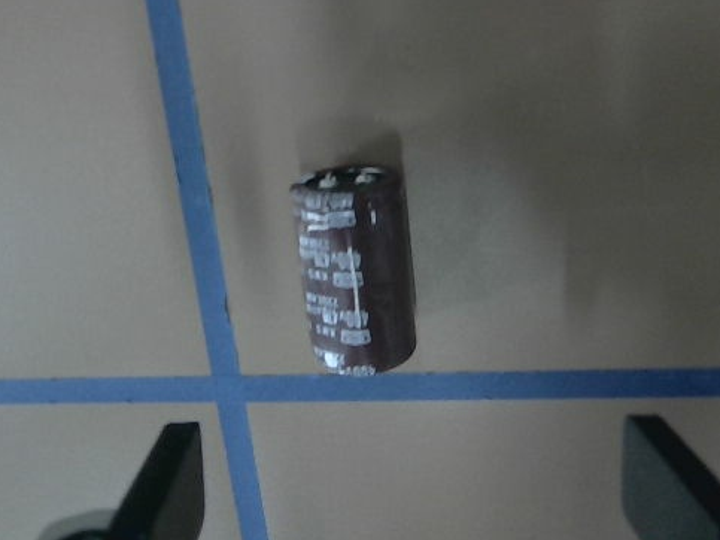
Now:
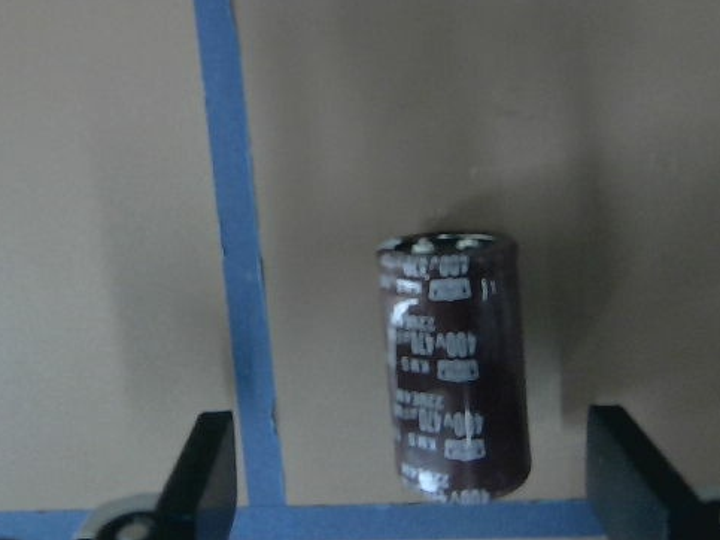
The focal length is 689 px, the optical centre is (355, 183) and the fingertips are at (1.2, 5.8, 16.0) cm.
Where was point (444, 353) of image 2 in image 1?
[337, 266]
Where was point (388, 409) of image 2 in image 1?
[302, 306]
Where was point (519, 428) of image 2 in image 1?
[398, 321]
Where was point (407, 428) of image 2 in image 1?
[315, 321]
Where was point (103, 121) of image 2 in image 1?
[74, 73]
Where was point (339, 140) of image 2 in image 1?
[266, 90]
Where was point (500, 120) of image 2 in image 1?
[397, 73]
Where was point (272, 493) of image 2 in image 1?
[228, 365]
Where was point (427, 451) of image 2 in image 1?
[329, 337]
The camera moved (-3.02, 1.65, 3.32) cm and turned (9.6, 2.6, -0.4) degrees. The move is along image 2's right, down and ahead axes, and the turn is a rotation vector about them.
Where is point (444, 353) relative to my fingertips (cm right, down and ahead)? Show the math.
In image 1: (337, 266)
Lens distortion: small
With the camera's turn undone = (337, 266) rotated by (-9.6, -2.6, 0.4) degrees = (303, 387)
Shift in x = 303 − 444 = -141 px
Pixels from centre = 303 − 355 = -52 px
Depth = (focal length × move right − pixels from centre × move ahead) ÷ shift = (689 × (-3.02) − (-52) × 3.32) ÷ (-141) = (-2080.78 − (-172.64)) ÷ (-141) = -1908.14 ÷ (-141) = 13.5 cm
Right of the camera = (x − centre x) × depth ÷ focal length = (444 − 355) × 13.5 ÷ 689 = 1.7 cm
Down from the camera = (y − centre y) × depth ÷ focal length = (353 − 183) × 13.5 ÷ 689 = 3.3 cm
Offset = (right, down, depth) − fingertips = (1.7, 3.3, 13.5) − (1.2, 5.8, 16.0) = (0.5, -2.5, -2.5) cm
Between the fingers? no
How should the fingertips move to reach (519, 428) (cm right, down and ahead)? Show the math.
In image 1: (398, 321)
Lens distortion: small
With the camera's turn undone = (398, 321) rotated by (-9.6, -2.6, 0.4) degrees = (367, 446)
Shift in x = 367 − 519 = -152 px
Pixels from centre = 367 − 355 = 12 px
Depth = (focal length × move right − pixels from centre × move ahead) ÷ shift = (689 × (-3.02) − 12 × 3.32) ÷ (-152) = (-2080.78 − 39.84) ÷ (-152) = -2120.62 ÷ (-152) = 14.0 cm
Right of the camera = (x − centre x) × depth ÷ focal length = (519 − 355) × 14.0 ÷ 689 = 3.3 cm
Down from the camera = (y − centre y) × depth ÷ focal length = (428 − 183) × 14.0 ÷ 689 = 5.0 cm
Offset = (right, down, depth) − fingertips = (3.3, 5.0, 14.0) − (1.2, 5.8, 16.0) = (2.1, -0.8, -2.0) cm
Between the fingers? maybe
